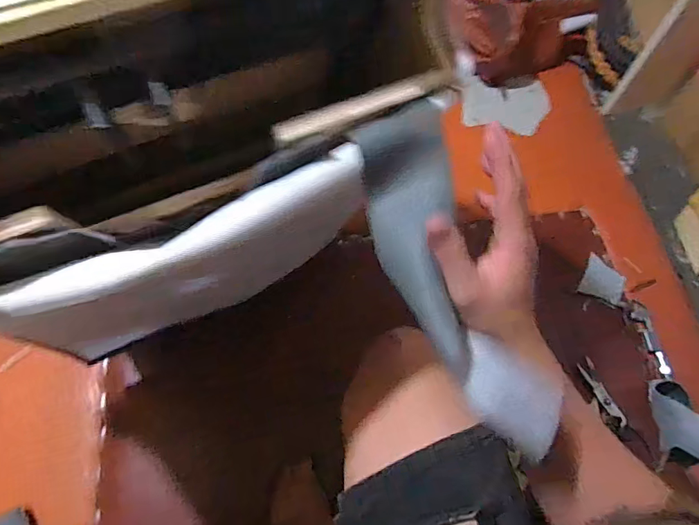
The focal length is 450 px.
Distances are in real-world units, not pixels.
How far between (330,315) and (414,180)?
45.1 centimetres

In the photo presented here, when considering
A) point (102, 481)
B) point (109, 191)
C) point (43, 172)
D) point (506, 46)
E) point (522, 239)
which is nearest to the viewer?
point (522, 239)

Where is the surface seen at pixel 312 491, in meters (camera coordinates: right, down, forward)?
(-0.058, 0.359, 0.702)

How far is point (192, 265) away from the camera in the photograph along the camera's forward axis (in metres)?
0.738

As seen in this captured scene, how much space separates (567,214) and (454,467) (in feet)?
2.128

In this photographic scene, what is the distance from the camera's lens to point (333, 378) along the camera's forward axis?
75.0 cm

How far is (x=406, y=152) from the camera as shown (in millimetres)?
351

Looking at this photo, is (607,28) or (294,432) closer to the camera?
(294,432)

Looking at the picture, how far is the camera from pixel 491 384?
332 mm

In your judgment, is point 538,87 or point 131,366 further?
point 538,87

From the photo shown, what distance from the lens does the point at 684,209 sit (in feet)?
2.906

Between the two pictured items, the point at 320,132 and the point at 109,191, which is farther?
the point at 109,191

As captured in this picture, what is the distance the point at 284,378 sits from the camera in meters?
0.773

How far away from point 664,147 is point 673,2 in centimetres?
28.5

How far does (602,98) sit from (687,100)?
0.592ft

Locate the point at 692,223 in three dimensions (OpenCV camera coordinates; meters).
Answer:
(0.669, -0.076, 0.870)

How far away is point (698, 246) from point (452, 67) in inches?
30.78

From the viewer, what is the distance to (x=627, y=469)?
1.230ft

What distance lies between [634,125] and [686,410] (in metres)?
0.643

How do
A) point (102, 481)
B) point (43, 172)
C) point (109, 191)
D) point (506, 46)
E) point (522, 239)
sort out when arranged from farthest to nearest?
1. point (506, 46)
2. point (102, 481)
3. point (109, 191)
4. point (43, 172)
5. point (522, 239)

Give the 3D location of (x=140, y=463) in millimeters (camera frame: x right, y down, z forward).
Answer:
(-332, 319, 710)

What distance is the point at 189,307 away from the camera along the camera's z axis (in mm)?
741

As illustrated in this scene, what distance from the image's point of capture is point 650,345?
2.671 ft
